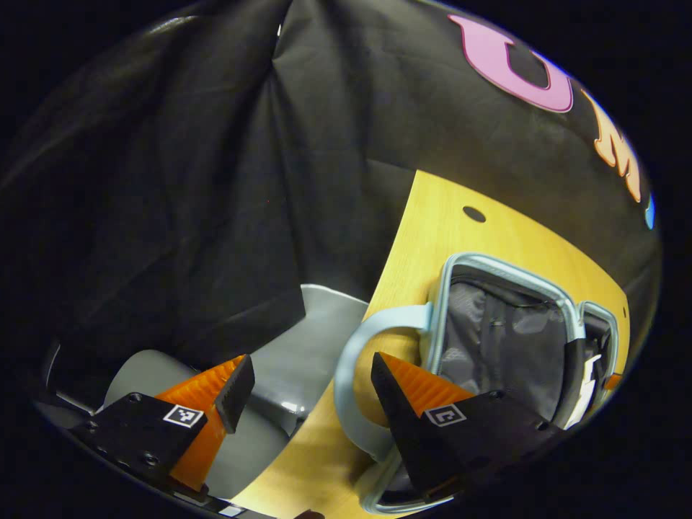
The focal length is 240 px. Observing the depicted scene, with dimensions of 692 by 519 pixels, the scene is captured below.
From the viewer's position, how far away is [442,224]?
37.5cm

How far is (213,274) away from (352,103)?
1.951 feet

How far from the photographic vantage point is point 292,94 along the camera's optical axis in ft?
1.376

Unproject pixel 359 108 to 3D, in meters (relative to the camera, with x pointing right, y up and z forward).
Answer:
(0.049, 0.424, 0.459)

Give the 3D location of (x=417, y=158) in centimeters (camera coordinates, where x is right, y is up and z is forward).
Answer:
(19.5, 29.4, 53.1)

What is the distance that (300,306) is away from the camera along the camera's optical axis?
83.1 centimetres

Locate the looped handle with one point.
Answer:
(359, 360)

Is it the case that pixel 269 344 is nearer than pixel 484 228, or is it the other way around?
pixel 484 228

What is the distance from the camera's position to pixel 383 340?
0.685ft

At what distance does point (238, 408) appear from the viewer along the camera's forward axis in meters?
0.087

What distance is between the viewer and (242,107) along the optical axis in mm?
350

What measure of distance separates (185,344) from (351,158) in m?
0.734

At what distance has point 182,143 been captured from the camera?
0.293 m

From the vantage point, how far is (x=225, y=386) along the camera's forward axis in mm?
84

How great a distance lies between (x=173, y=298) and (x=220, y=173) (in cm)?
33.6

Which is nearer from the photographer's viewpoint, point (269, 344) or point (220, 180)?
point (220, 180)

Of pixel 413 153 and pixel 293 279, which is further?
pixel 293 279

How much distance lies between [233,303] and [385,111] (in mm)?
707
